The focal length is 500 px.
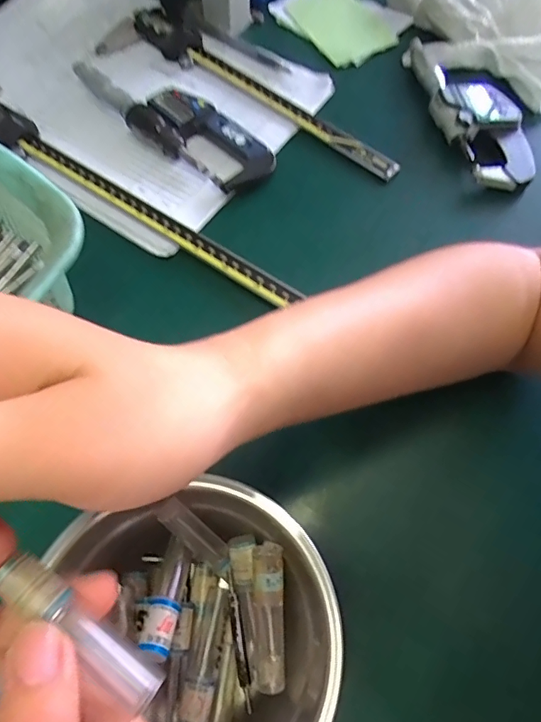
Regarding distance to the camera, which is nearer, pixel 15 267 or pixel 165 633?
pixel 165 633

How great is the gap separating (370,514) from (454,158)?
10.71 inches

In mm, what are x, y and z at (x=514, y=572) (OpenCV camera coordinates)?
(160, 139, 325)

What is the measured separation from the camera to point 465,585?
33.8 cm

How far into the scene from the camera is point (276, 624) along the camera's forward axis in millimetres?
224

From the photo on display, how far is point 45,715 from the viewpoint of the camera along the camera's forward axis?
12.4 centimetres

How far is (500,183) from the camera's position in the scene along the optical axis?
35.5cm

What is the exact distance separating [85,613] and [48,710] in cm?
2.6

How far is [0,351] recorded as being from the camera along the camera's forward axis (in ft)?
0.356

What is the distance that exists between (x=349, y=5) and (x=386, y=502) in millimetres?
425

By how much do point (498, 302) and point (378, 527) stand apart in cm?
20.1

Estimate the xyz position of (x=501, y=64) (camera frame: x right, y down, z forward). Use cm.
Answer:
(18.4, -23.7, 39.5)

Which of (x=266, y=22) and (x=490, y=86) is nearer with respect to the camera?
(x=490, y=86)

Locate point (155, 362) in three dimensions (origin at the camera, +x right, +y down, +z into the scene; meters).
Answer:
(-0.030, 0.000, 0.131)

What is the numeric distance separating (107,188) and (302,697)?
328mm

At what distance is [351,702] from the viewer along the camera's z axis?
32.1cm

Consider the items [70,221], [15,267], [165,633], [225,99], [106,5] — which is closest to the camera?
[165,633]

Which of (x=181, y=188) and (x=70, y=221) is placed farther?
(x=181, y=188)

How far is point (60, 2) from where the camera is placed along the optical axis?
1.416 ft

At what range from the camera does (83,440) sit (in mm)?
109

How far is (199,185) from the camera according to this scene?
0.355m

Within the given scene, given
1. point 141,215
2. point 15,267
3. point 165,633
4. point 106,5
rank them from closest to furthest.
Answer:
1. point 165,633
2. point 15,267
3. point 141,215
4. point 106,5

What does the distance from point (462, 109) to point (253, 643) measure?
0.375 m
